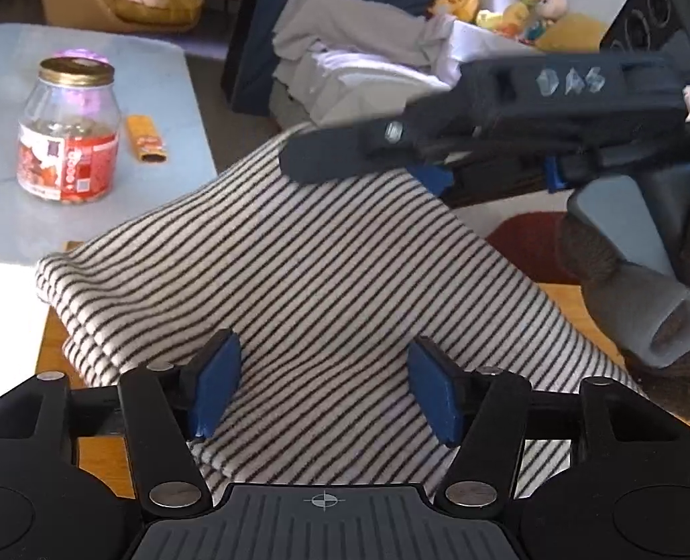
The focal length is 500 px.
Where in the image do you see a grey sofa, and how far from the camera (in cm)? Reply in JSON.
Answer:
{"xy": [361, 74], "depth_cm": 146.4}

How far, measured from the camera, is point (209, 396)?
0.341 feet

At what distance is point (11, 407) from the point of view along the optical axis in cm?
7.9

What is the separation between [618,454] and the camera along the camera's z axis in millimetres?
66

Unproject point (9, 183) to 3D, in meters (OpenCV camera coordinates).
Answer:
(-0.377, -0.101, 0.468)

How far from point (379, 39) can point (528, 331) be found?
6.607ft

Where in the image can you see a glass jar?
(70, 141)

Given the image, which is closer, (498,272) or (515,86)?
(515,86)

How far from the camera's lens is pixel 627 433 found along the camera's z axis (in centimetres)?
8.2

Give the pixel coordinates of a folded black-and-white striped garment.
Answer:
[314,282]

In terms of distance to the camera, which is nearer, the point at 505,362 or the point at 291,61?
the point at 505,362

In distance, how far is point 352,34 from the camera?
1875 mm

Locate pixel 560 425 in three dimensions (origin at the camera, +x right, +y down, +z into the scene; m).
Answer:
(0.044, 0.031, 0.094)

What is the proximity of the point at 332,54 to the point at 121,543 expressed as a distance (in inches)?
70.47

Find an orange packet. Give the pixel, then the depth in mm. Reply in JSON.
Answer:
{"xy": [147, 134], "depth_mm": 659}

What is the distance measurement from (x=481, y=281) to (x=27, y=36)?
130.8cm

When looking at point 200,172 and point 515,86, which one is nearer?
point 515,86

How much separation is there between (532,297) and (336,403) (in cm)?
8.2

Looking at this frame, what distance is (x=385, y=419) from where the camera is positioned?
0.472 ft

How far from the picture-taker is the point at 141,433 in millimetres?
76

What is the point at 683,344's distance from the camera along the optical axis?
0.142 metres
